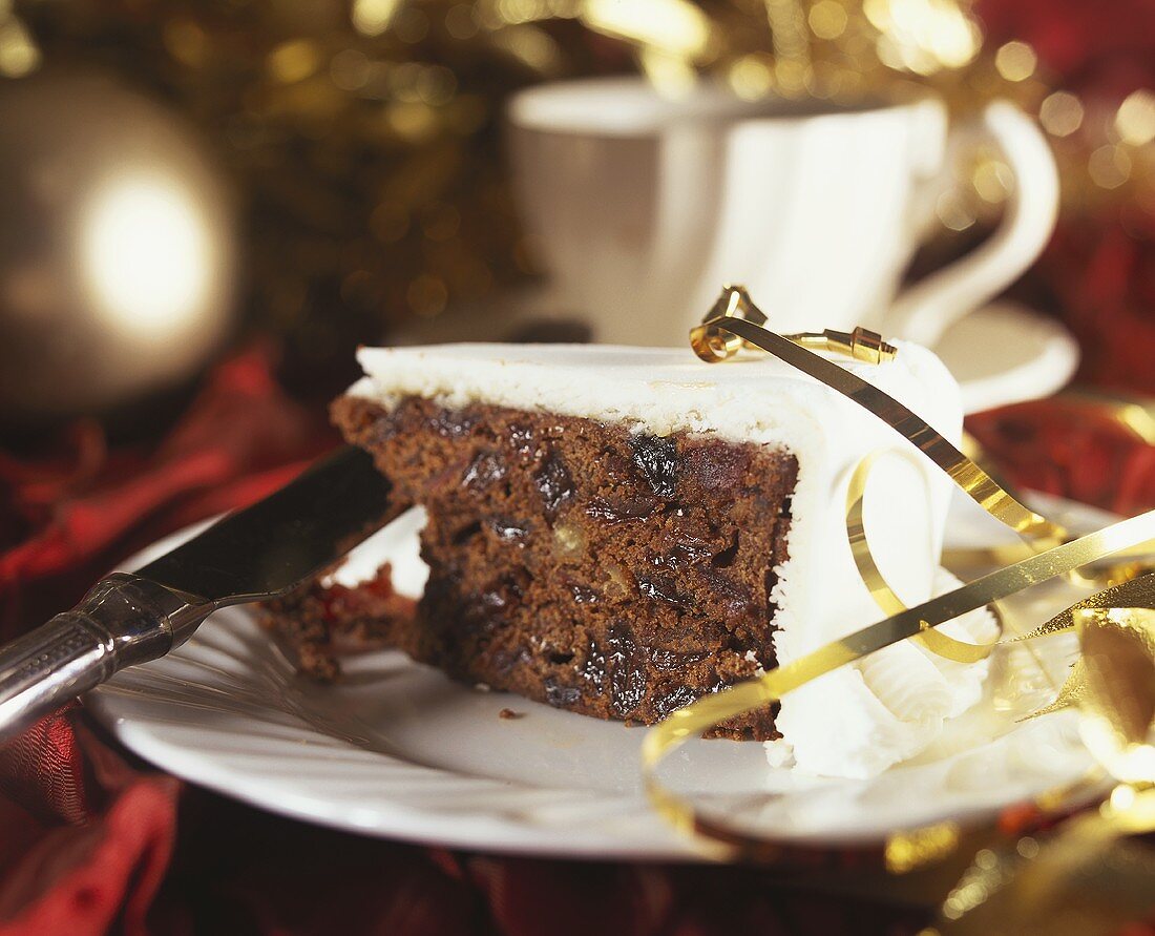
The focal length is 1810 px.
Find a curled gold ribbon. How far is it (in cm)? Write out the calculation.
Position in the image: (878, 408)
Edges: (715, 308), (1062, 536)
Size in the image = √((1062 - 715)² + (536 - 308)²) = 415 px
Real size ≈ 6.7 cm
Distance = focal length × real size / size in the image = 1810 × 6.7 / 415 = 29.2 cm
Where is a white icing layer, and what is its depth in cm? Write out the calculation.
Position in the image: (817, 500)
Edges: (369, 348), (979, 671)
Size in the image = √((979 - 369)² + (671 - 348)²) = 690 px
Real size ≈ 11.3 cm
Distance = focal length × real size / size in the image = 1810 × 11.3 / 690 = 29.6 cm
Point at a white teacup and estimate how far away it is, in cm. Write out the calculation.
Position in the image: (758, 207)
Edges: (518, 193), (1053, 221)
Size in the image = √((1053 - 518)² + (221 - 193)²) = 536 px
Real size ≈ 12.7 cm
Distance = focal length × real size / size in the image = 1810 × 12.7 / 536 = 42.9 cm
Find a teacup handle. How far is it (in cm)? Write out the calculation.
Position in the image: (1000, 246)
Edges: (925, 344), (1043, 138)
Size in the image = √((1043 - 925)² + (344 - 138)²) = 237 px
Real size ≈ 5.6 cm
Distance = focal length × real size / size in the image = 1810 × 5.6 / 237 = 42.8 cm
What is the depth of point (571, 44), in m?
0.55
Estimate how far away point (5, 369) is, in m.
0.41
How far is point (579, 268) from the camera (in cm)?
44.7
